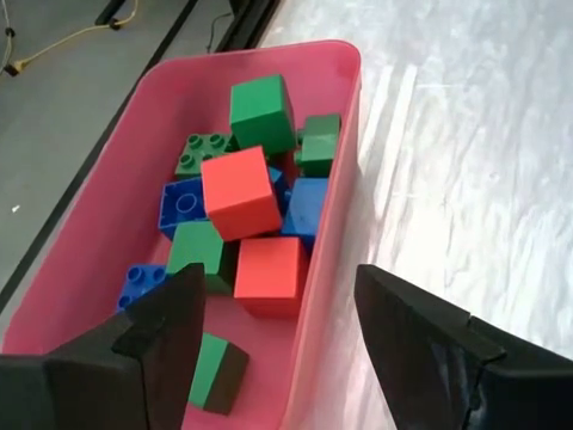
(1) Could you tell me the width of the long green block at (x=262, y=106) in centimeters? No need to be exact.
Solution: approximately 3 centimetres
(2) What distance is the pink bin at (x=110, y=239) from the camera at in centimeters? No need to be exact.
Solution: approximately 21 centimetres
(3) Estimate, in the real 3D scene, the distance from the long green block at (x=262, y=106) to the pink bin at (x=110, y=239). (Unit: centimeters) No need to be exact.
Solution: approximately 11 centimetres
